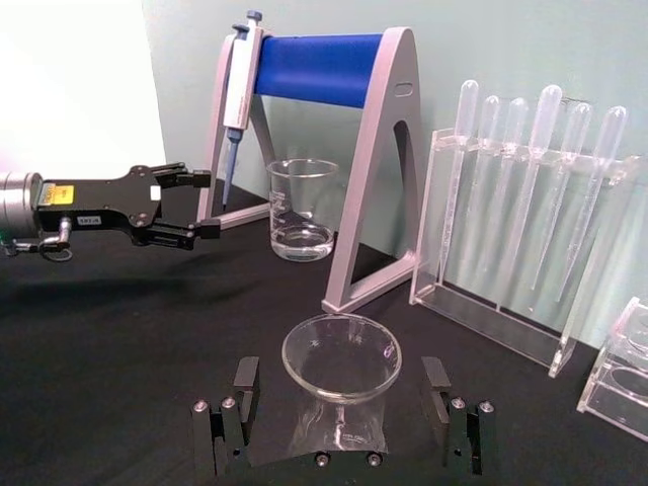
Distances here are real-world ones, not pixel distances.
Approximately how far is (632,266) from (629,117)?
124 mm

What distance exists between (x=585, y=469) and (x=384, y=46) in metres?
0.36

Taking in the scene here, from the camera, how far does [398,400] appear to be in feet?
1.04

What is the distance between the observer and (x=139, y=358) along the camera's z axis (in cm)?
35.1

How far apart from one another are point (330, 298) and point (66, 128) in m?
0.81

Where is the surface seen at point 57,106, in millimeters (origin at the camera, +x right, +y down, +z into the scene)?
(-574, -297, 858)

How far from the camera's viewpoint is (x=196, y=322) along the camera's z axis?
0.40m

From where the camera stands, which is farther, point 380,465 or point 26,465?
point 26,465

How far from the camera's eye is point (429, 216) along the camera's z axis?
40.3 cm

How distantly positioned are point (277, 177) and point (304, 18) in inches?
9.46

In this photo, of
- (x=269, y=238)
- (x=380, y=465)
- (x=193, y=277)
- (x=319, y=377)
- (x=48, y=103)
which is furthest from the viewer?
(x=48, y=103)

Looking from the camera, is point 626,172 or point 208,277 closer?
point 626,172

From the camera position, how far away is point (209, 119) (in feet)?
2.71

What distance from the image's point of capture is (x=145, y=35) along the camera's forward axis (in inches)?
36.23

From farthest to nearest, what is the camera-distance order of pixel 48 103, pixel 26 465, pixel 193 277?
pixel 48 103 → pixel 193 277 → pixel 26 465

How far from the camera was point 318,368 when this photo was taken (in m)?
0.17

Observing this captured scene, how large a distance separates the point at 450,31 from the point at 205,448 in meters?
0.42

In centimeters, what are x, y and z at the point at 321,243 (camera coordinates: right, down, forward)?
(0.0, 0.0, 52.6)

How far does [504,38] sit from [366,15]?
0.577ft

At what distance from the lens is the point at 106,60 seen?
886 millimetres

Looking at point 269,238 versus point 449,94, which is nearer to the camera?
point 449,94

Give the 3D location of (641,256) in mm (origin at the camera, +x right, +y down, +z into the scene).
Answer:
(267, 11, 330)

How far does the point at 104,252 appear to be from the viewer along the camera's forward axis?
0.53m
